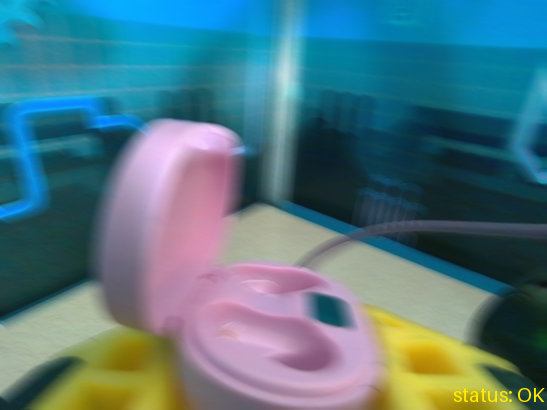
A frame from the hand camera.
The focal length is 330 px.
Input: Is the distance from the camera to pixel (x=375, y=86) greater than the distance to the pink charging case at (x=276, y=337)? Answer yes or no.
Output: Yes
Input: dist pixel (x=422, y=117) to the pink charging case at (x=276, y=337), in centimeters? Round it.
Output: It comes to 68 centimeters.
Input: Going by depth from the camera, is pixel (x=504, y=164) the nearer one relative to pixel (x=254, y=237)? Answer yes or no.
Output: Yes
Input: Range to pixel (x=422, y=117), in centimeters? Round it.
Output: Maybe 65 centimeters.
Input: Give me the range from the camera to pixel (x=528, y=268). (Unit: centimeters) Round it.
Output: Approximately 61 centimeters.
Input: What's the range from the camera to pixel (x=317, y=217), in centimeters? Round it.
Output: Depth: 86 centimeters.
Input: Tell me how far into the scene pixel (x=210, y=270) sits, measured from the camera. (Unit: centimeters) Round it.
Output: It's roughly 9 centimeters from the lens.
